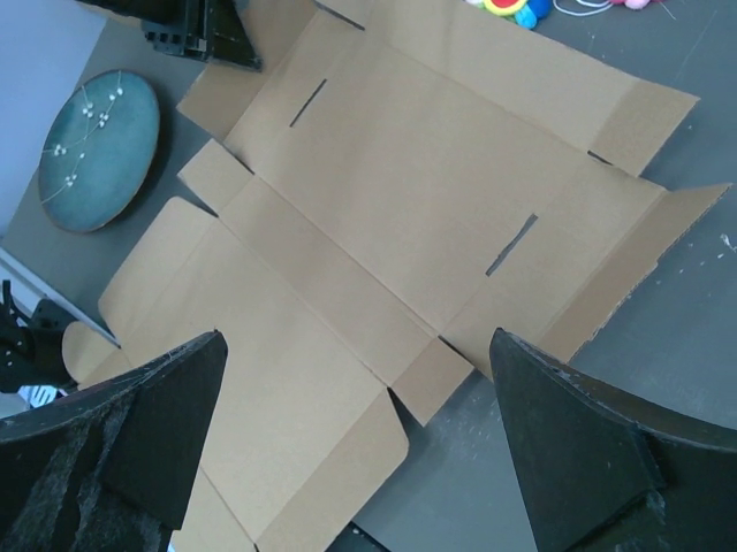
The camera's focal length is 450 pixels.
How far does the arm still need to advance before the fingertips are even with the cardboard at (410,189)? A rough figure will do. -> approx. 24 centimetres
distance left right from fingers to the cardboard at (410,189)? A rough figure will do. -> right 4 centimetres
